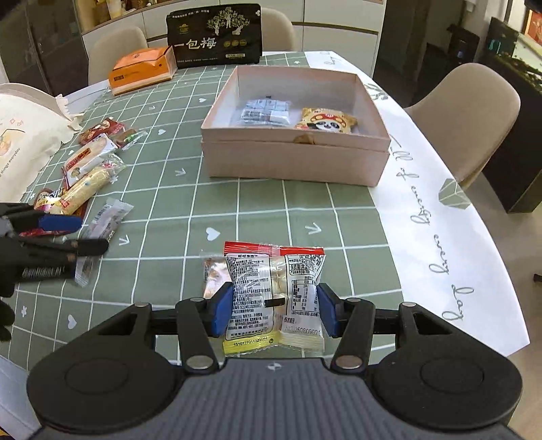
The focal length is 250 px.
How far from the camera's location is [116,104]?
41.1 cm

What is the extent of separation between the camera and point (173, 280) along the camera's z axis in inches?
8.18

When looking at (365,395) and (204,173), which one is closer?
(365,395)

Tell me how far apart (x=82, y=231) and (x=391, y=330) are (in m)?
0.313

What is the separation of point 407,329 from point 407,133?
0.359 meters

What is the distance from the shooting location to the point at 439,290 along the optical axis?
0.655ft

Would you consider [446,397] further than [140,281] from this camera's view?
No

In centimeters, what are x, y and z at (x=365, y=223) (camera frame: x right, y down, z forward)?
(9.2, -0.5, 24.4)

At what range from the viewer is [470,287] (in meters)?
0.193

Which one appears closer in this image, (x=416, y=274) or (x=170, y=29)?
(x=416, y=274)

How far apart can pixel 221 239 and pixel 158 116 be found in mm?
282

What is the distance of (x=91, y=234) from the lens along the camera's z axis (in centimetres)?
22.4

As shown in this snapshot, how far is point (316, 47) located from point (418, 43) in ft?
6.450

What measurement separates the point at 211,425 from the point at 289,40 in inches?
38.35

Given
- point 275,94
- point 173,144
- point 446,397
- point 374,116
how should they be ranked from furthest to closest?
point 275,94 > point 173,144 > point 374,116 > point 446,397

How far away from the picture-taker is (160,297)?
0.198m

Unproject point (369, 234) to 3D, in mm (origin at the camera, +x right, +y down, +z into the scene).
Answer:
(93, 6, 236)

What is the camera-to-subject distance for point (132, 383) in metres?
0.041

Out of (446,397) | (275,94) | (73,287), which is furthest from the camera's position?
(275,94)

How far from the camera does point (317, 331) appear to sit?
134mm

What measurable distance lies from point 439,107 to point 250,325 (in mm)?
995

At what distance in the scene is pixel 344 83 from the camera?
0.339m

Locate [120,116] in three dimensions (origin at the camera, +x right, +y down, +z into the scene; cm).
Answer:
(-29.5, -21.3, 38.1)
